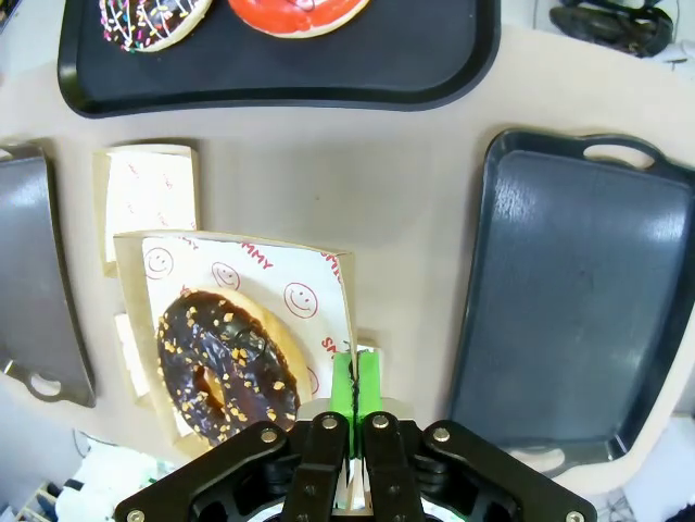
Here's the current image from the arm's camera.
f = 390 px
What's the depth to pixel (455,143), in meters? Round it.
0.34 meters
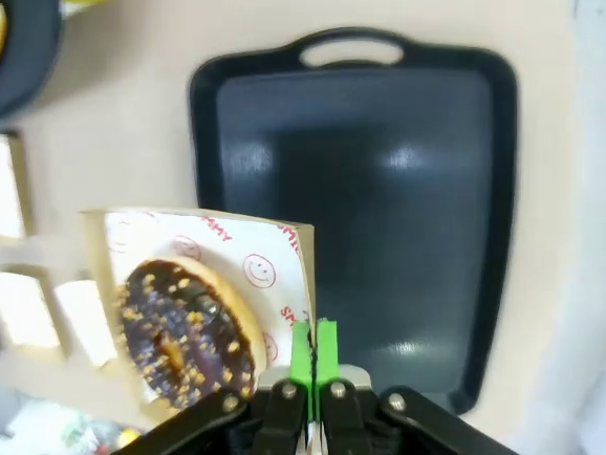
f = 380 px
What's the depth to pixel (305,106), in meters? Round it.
0.33 meters
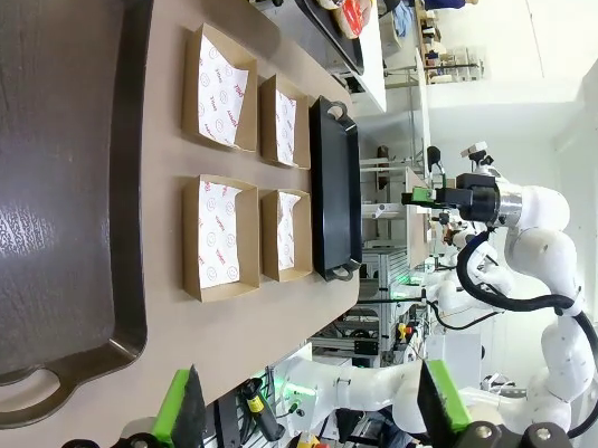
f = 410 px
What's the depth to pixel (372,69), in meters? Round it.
1.50 meters
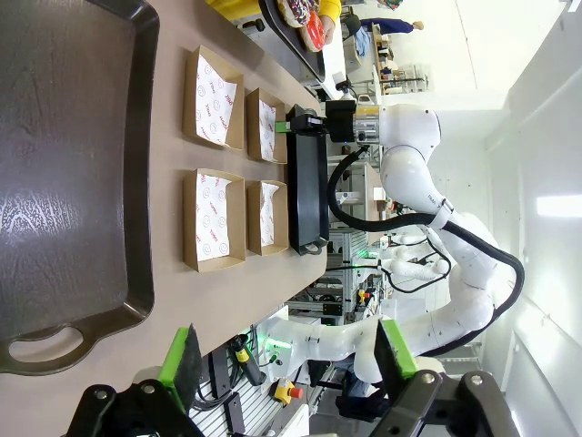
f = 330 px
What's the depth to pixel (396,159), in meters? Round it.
0.60 meters
